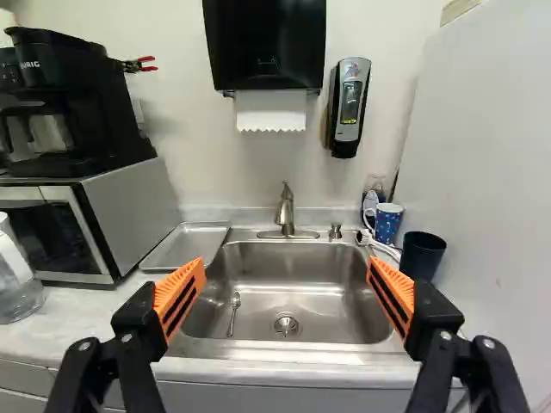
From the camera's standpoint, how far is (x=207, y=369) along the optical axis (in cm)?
40.9

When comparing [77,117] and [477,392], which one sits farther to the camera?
[77,117]

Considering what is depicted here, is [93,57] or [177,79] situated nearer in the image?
[93,57]

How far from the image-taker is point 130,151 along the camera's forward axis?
63.9cm

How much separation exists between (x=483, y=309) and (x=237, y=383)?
0.517 metres

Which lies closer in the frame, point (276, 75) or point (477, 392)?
point (477, 392)

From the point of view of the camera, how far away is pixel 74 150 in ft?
1.906

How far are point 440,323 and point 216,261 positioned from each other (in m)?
0.716

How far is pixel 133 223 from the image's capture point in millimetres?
638

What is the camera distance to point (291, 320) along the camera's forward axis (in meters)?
0.749

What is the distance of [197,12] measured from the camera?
2.103ft

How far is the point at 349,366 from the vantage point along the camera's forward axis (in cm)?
40.6

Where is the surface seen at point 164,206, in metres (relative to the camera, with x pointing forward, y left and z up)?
(0.801, 0.465, 0.036)

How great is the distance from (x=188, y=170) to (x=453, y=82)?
0.916 metres

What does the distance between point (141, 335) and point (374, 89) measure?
0.874 m

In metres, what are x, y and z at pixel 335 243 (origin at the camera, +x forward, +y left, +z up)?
(0.806, -0.203, -0.113)

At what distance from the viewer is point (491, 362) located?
8.8 centimetres
